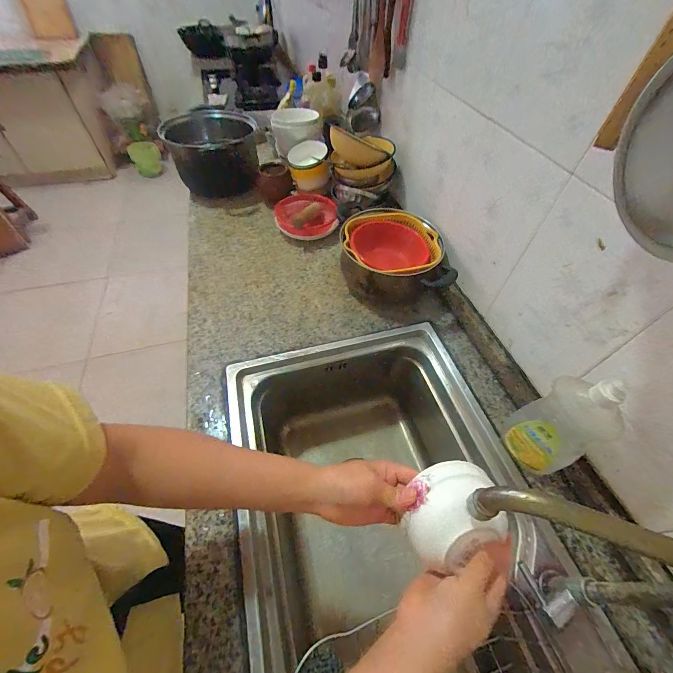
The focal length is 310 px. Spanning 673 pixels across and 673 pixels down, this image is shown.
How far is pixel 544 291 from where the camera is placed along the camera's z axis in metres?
0.494

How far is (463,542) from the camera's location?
0.992 feet

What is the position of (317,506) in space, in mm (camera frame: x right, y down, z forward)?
(-20, 180, 335)

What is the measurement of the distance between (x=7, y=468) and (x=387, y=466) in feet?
1.034

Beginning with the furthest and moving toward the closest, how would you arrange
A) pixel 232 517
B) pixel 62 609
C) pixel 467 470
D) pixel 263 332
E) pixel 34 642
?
pixel 263 332 → pixel 232 517 → pixel 467 470 → pixel 62 609 → pixel 34 642

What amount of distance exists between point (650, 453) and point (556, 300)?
0.231 meters

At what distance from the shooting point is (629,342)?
38.9 cm

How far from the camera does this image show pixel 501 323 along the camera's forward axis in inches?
24.12

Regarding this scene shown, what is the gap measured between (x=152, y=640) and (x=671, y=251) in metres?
0.594

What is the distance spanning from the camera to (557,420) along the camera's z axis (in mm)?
433

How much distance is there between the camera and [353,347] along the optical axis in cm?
67.0

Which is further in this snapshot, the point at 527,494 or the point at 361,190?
the point at 361,190

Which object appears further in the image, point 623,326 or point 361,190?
point 361,190

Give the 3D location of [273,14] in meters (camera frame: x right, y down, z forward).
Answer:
(-0.344, -1.772, 1.694)

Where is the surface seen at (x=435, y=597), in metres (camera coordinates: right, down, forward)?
(0.089, 0.233, 0.281)

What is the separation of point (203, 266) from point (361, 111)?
646 mm

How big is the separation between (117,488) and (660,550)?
1.427 ft

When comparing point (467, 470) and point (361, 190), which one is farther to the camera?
point (361, 190)

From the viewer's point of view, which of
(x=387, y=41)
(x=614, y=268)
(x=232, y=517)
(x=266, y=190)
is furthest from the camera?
(x=266, y=190)

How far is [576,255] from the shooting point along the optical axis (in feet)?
1.390

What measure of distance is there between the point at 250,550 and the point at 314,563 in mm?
256

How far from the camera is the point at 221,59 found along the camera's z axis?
6.594 feet

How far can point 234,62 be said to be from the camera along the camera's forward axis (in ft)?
6.784
